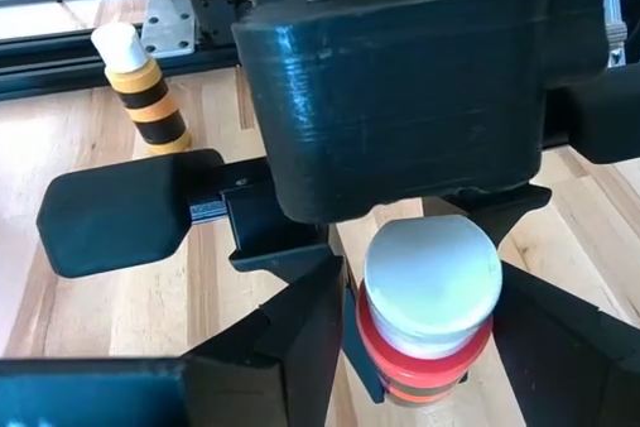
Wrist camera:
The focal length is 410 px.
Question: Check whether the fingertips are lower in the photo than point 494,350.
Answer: No.

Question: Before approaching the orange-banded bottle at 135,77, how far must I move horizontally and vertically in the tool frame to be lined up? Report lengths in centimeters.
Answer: 17.7 centimeters left and 4.1 centimeters up.

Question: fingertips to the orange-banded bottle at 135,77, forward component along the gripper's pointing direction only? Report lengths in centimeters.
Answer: Around 19.3 centimeters.

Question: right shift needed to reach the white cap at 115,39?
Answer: No.

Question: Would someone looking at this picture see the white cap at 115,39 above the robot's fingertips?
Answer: Yes.

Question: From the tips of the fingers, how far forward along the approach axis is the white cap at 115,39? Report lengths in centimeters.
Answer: Around 18.4 centimeters.

